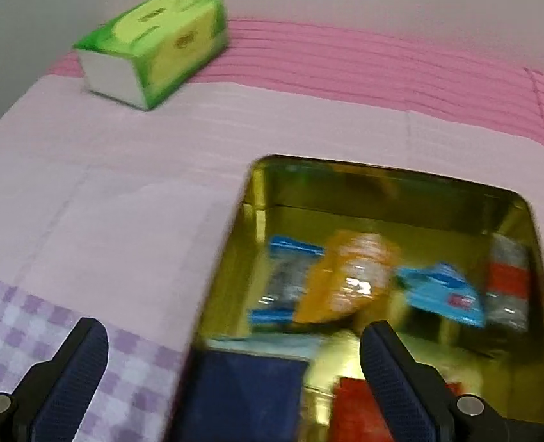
1. What's the distance from my viewpoint to pixel (361, 297), in inches? Leave out the unit.
7.5
2. What's the distance from my viewpoint to pixel (123, 173), in inches? Leave out the unit.
11.6
3. What's the distance from my viewpoint to pixel (232, 259), in inches? Leave out the unit.
8.2
4. What's the distance from my viewpoint to pixel (214, 346), in inches? Leave out the unit.
7.0
5. What's the distance from my viewpoint to pixel (5, 389), in inches? Leave out the unit.
7.4
6. What's the distance from my viewpoint to pixel (313, 270), in inches? Leave out the unit.
8.2
7. Estimate the real-world distance between pixel (123, 173) and pixel (313, 270). [inches] Leave out the unit.
6.9
8. Please compute the straight-line distance between pixel (232, 259) and pixel (214, 346). [inches] Leave out the unit.
1.9
